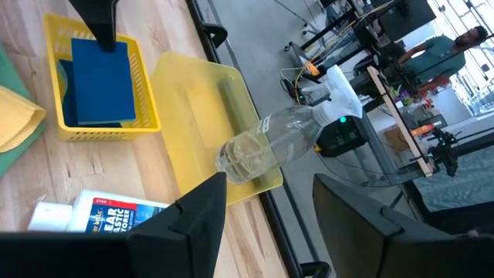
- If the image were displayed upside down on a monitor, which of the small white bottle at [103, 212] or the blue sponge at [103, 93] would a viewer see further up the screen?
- The small white bottle
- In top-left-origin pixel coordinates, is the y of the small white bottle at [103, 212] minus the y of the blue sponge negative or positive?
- Positive
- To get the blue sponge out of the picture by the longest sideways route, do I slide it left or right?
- Right
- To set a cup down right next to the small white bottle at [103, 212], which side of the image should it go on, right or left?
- Left
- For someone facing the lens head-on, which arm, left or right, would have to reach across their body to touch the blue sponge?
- Left
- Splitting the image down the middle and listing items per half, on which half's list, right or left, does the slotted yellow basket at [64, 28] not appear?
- Right
